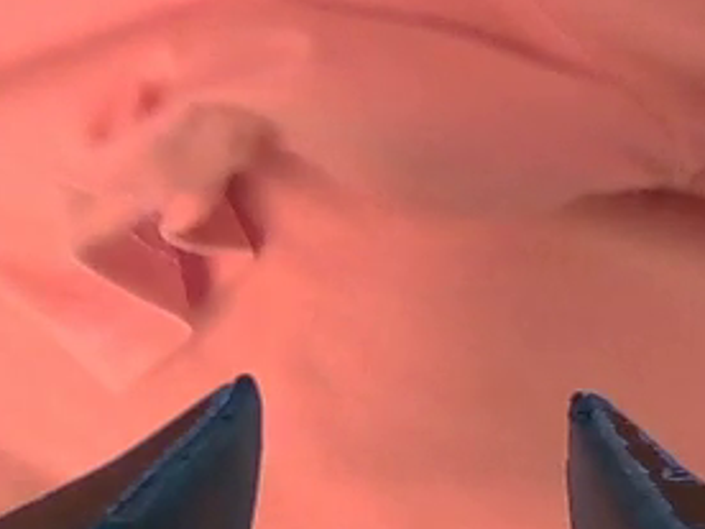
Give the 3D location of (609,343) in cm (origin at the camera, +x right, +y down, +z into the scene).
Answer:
(5.7, 1.8, 21.9)

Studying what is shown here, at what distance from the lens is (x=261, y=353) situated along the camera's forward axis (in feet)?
0.752

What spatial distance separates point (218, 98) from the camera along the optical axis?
210mm

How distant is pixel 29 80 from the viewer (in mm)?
214

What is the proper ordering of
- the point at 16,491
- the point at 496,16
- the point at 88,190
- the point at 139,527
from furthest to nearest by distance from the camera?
the point at 16,491, the point at 88,190, the point at 496,16, the point at 139,527

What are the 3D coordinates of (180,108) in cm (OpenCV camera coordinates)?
(-3.5, -3.2, 21.2)

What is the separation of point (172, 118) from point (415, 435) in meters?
0.089

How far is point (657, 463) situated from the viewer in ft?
0.357

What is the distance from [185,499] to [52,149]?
127 millimetres

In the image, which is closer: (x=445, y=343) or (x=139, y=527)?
(x=139, y=527)

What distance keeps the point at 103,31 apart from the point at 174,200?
3.7 cm

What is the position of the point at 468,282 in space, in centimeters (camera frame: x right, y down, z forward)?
(2.6, 0.4, 21.8)

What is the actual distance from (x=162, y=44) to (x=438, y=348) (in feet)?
0.285

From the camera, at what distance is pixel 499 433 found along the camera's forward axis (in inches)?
9.03

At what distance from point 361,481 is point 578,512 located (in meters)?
0.114

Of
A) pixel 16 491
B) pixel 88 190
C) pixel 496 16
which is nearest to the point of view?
pixel 496 16

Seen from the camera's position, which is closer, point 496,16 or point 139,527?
point 139,527

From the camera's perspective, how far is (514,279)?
216mm

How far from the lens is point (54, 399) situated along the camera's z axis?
0.240m

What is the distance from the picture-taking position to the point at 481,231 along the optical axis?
0.700 feet

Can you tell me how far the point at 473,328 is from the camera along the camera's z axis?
22.1 centimetres

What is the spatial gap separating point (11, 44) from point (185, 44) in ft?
0.118
